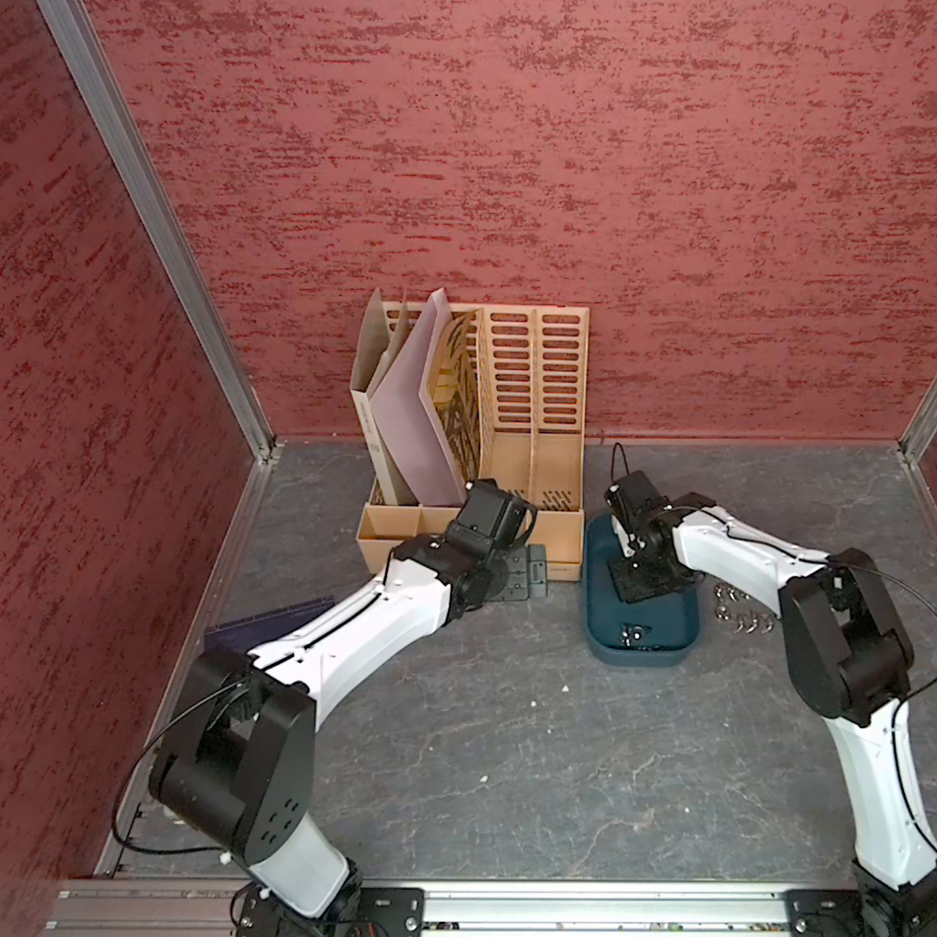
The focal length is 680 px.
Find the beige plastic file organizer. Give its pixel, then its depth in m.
(508, 387), 1.174 m
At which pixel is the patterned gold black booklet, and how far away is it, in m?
(456, 392), 1.029 m
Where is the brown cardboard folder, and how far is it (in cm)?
(378, 337), 98.5 cm
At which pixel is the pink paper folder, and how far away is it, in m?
(424, 456), 1.024 m
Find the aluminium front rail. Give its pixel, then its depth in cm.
(466, 924), 77.3 cm
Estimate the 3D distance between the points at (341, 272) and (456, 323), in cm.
18.8
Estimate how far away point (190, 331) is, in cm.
104.4
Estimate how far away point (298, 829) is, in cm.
49.9
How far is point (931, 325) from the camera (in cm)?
108.7
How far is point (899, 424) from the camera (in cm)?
124.6
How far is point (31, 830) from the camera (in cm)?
71.3
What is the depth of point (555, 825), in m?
0.827
